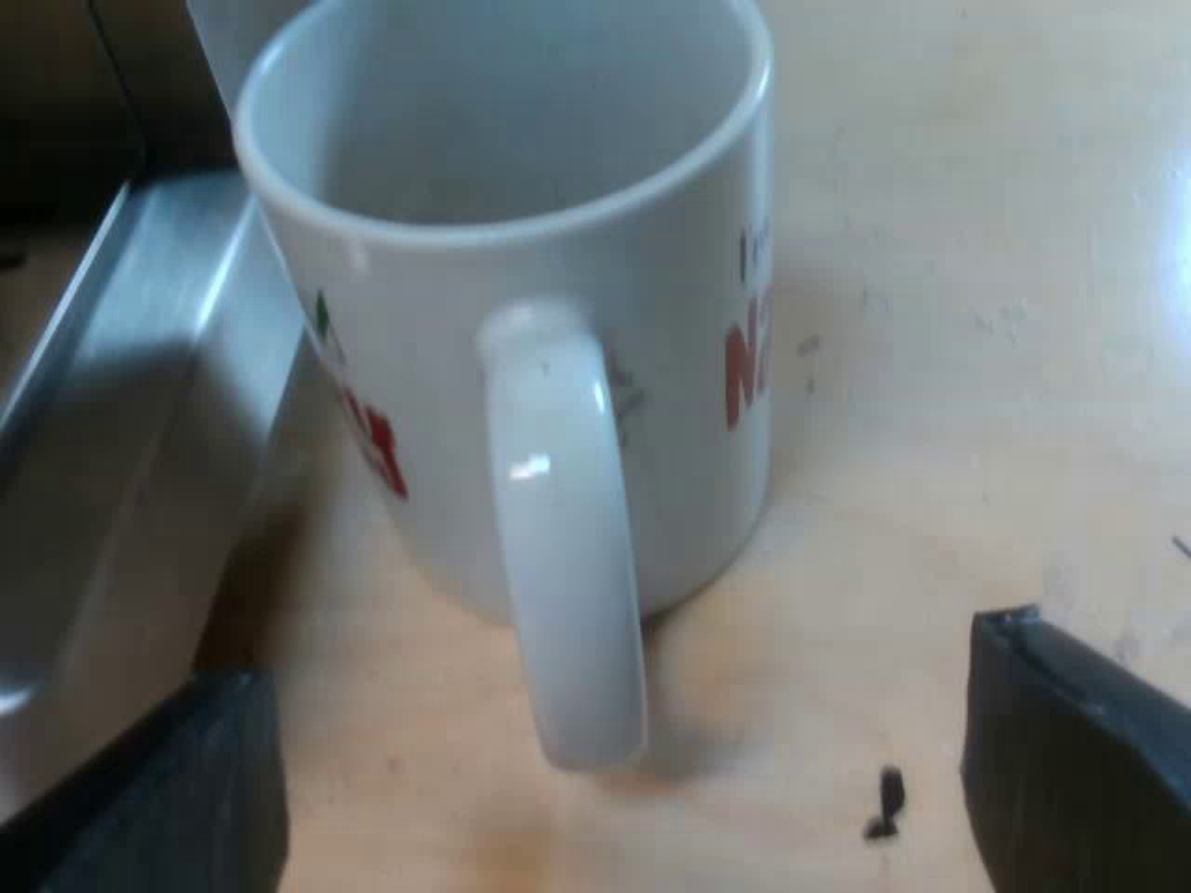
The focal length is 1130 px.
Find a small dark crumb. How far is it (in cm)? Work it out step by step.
Position in the image: (884, 797)
Opposite edges: (878, 842), (898, 769)
Size in pixels = sqrt((898 - 878)^2 + (842 - 769)^2) = 76 px
Actual size ≈ 1.3 cm
Depth = focal length * actual size / size in pixels = 1130 * 1.3 / 76 = 19.3 cm
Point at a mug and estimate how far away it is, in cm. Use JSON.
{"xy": [689, 335], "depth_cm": 17.2}
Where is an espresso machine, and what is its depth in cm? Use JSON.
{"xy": [131, 373], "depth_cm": 20.0}
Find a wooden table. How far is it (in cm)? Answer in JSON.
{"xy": [968, 279], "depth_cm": 27.4}
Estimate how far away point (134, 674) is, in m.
0.18
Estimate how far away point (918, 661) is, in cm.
20.8
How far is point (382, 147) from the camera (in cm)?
20.2
